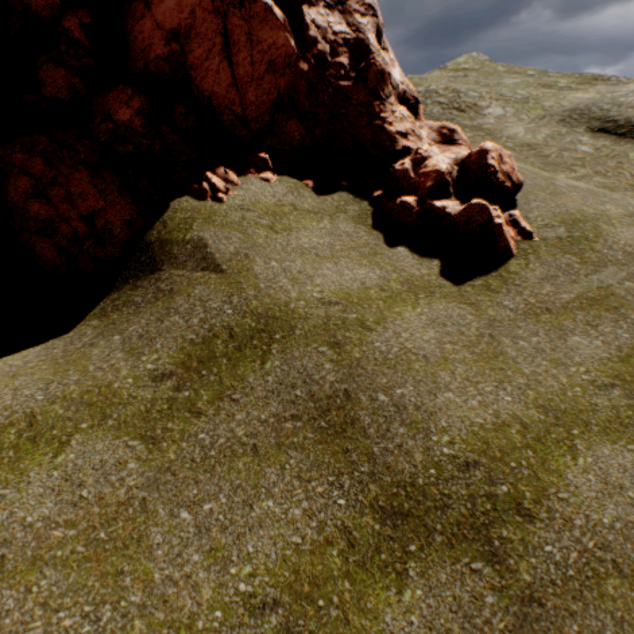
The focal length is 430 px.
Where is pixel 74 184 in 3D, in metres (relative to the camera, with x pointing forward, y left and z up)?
(8.21, 4.83, 2.64)

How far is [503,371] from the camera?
23.3 feet

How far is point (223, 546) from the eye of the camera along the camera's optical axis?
4.85 m

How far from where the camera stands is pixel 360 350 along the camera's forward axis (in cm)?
675

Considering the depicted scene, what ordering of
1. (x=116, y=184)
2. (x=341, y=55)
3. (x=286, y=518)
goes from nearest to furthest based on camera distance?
1. (x=286, y=518)
2. (x=116, y=184)
3. (x=341, y=55)

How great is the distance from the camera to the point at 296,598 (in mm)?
4625

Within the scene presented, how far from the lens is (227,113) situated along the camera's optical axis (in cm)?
1028

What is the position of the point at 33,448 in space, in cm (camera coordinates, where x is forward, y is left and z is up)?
(524, 368, -170)

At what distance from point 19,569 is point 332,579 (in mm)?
3363

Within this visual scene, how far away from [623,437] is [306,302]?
4964 millimetres

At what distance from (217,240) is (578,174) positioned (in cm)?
2261

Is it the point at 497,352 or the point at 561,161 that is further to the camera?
the point at 561,161

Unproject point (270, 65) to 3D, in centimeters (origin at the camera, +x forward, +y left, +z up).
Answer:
(1045, 117, 607)

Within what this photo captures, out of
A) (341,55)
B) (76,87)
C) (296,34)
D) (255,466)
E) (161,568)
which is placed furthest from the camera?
(341,55)

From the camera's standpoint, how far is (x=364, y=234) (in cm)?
982

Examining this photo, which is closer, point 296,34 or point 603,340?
point 603,340

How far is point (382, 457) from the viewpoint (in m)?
5.74

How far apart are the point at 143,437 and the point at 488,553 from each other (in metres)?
4.46

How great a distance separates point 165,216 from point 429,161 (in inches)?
239

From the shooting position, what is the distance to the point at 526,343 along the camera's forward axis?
7681 millimetres

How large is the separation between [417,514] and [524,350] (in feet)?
11.8

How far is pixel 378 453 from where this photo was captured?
578 centimetres

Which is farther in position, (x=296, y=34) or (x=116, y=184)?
(x=296, y=34)
